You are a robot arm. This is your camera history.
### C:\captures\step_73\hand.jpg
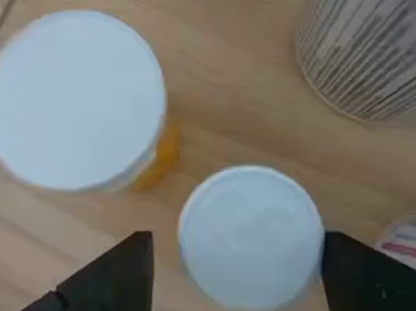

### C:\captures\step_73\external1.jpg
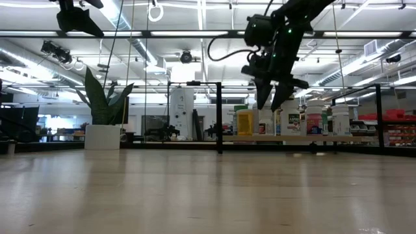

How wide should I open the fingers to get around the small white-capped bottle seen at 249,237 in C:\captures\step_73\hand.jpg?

3.2 cm

